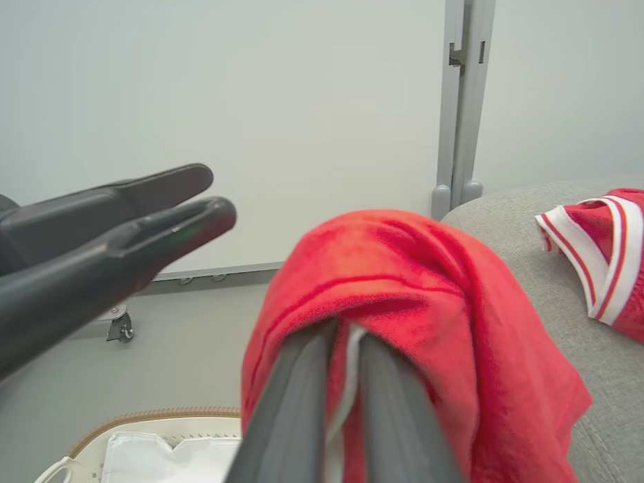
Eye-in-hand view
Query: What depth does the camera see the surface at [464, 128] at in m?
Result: roughly 0.659 meters
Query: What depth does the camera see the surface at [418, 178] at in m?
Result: roughly 0.713 meters
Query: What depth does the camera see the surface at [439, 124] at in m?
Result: roughly 0.653 meters
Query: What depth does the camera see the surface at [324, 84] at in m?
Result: roughly 0.617 meters
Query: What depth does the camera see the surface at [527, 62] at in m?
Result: roughly 0.591 meters
